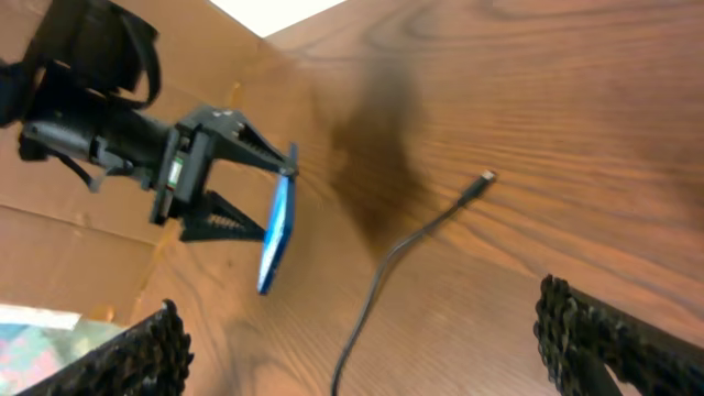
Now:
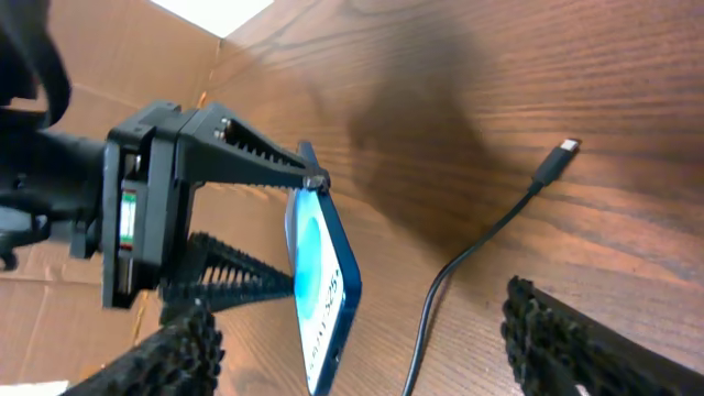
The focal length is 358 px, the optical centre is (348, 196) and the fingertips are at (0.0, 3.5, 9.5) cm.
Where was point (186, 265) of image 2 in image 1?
[200, 208]
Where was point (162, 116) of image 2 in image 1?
[205, 117]
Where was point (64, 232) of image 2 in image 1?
[140, 173]
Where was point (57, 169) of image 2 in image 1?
[141, 136]
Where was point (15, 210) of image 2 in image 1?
[116, 156]
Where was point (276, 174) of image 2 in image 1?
[265, 162]
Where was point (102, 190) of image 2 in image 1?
[164, 154]
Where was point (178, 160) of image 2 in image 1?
[210, 145]
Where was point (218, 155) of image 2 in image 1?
[232, 146]
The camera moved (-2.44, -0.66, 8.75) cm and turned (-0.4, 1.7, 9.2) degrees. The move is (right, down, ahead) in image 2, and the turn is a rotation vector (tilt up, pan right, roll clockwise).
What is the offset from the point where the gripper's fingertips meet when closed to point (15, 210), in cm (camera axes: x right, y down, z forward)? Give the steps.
Same point in image 1: (116, 156)
Lens distortion: small
With the camera's turn undone = (116, 156) rotated by (0.4, -1.7, -9.2) degrees = (97, 192)
Disparity in x = 97 - 15 = 82 px
Pixels from centre = 97 - 348 = -251 px
Depth = (focal length * move right - pixels from centre * move ahead) / disparity = (358 * (-2.44) - (-251) * 8.75) / 82 = (-873.52 - (-2196.25)) / 82 = 1322.73 / 82 = 16.1 cm
Right of the camera = (x - centre x) * depth / focal length = (15 - 348) * 16.1 / 358 = -15.0 cm
Down from the camera = (y - centre y) * depth / focal length = (210 - 196) * 16.1 / 358 = 0.6 cm
Offset = (right, down, depth) - fingertips = (-15.0, 0.6, 16.1) - (0.0, 3.5, 9.5) = (-15.0, -2.9, 6.6) cm
Would closing now pinch that exact spot? no
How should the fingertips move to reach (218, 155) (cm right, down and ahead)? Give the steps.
Same point in image 1: (232, 146)
Lens distortion: too large to triangulate
Depth by eye ≈ 15.9 cm
Right of the camera = (x - centre x) * depth / focal length = (218 - 348) * 15.9 / 358 = -5.8 cm
Down from the camera = (y - centre y) * depth / focal length = (155 - 196) * 15.9 / 358 = -1.8 cm
Offset = (right, down, depth) - fingertips = (-5.8, -1.8, 15.9) - (0.0, 3.5, 9.5) = (-5.8, -5.3, 6.4) cm
Would closing now pinch that exact spot? no
